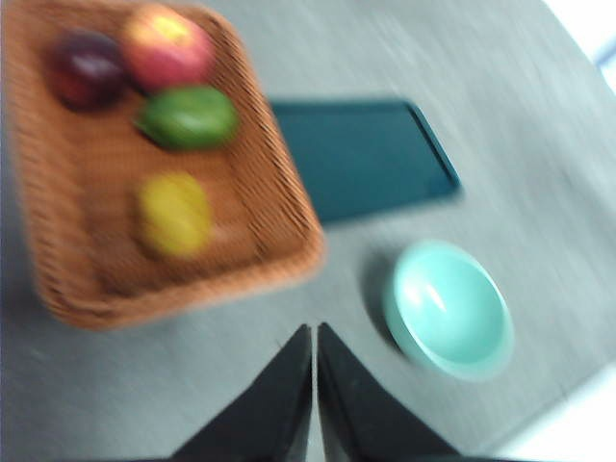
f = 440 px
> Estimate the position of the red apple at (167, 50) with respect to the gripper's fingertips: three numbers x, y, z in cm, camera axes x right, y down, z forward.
(-12.4, -18.1, 24.4)
